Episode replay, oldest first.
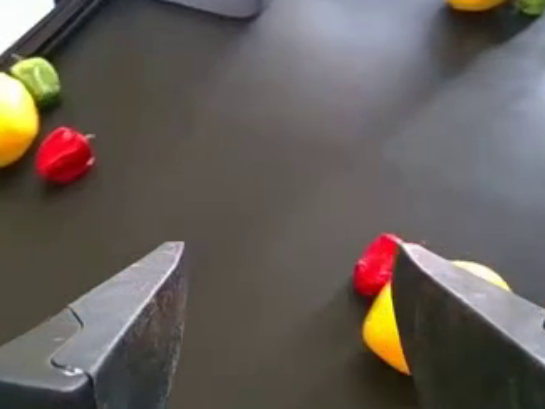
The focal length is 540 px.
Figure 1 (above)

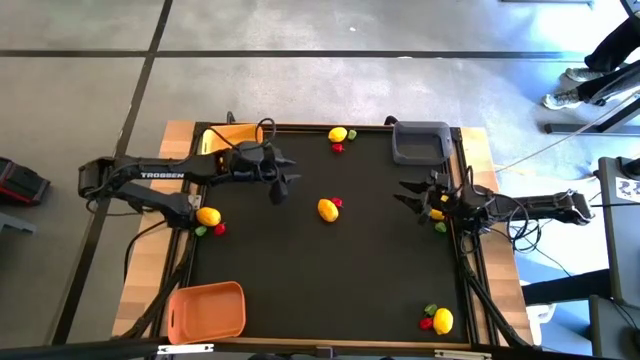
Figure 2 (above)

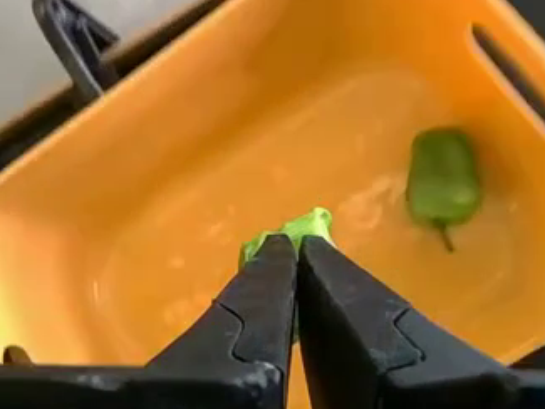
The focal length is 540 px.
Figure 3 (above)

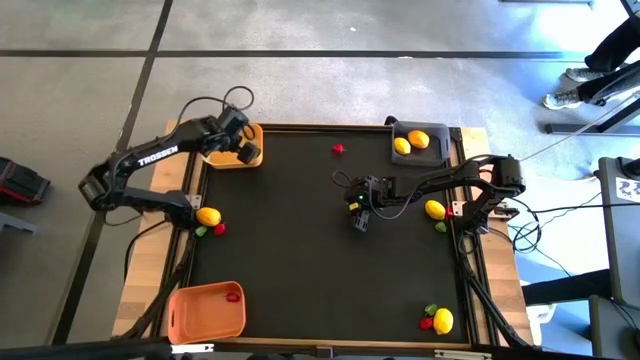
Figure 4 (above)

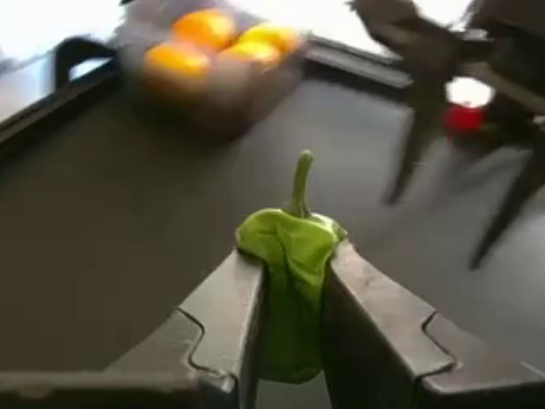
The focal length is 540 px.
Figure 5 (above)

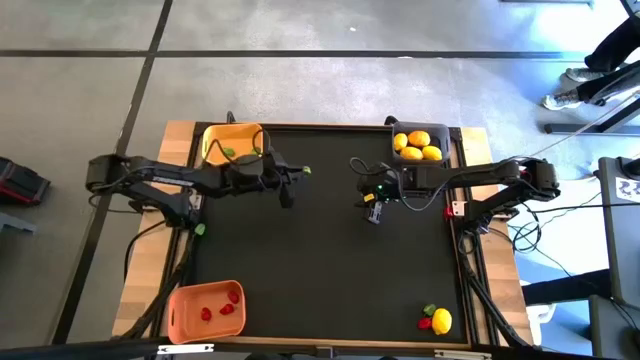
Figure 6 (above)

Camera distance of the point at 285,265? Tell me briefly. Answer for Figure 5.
Roughly 10 cm from the viewpoint.
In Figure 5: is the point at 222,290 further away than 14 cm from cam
No.
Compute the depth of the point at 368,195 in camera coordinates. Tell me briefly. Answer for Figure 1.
Roughly 36 cm.
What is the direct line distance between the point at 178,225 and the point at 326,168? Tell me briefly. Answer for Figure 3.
7 cm
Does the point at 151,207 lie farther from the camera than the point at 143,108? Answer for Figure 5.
No.
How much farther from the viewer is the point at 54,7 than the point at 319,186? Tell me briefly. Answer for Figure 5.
Just about 224 cm.
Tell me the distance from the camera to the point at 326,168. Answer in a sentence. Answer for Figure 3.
That's 24 cm.
